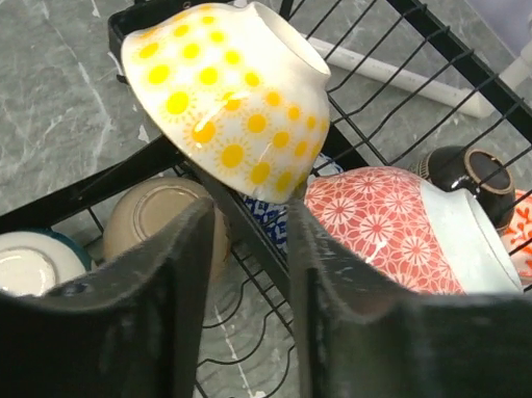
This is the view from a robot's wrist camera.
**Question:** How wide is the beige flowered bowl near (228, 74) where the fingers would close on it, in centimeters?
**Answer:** 9.6 cm

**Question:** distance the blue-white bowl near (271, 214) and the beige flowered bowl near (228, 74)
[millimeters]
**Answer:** 71 mm

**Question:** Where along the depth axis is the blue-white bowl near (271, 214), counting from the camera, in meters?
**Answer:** 0.216 m

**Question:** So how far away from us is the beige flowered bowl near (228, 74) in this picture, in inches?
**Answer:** 7.5 in

